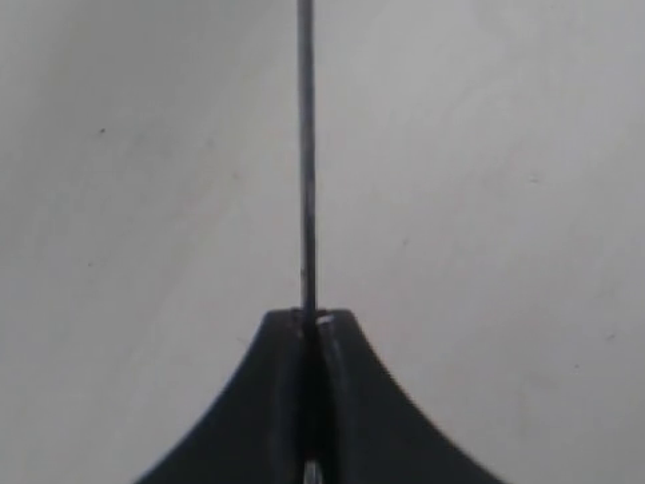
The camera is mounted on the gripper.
1. Please compute the straight-line distance between the surface at (135,475) and the surface at (333,121).
(A) 17.4 centimeters
(B) 36.8 centimeters
(C) 77.7 centimeters
(D) 163.9 centimeters
A
2. Camera-to-surface at (637,313) range?
(A) 3.5 centimeters
(B) 13.1 centimeters
(C) 25.4 centimeters
(D) 6.8 centimeters
C
3. Find out if the surface at (135,475) is farther than 40 centimeters from the camera
(A) No
(B) Yes
A
4. Checking: how far is the surface at (56,201) from the surface at (504,360)?
(A) 10.7 centimeters
(B) 19.6 centimeters
B
5. What's the range from the camera to the surface at (56,201)?
(A) 55.1 centimeters
(B) 28.1 centimeters
B
6. Please tell me the depth of the surface at (402,119) as seen from the camera.
(A) 42.9 centimeters
(B) 25.6 centimeters
(C) 15.2 centimeters
(D) 72.0 centimeters
B
7. From where this photo was taken, how far away is the surface at (333,121)?
(A) 73.7 centimeters
(B) 43.7 centimeters
(C) 26.0 centimeters
C
8. How far into the scene is the surface at (383,94), counting from the camera?
(A) 13.8 centimeters
(B) 47.2 centimeters
(C) 7.5 centimeters
(D) 25.5 centimeters
D
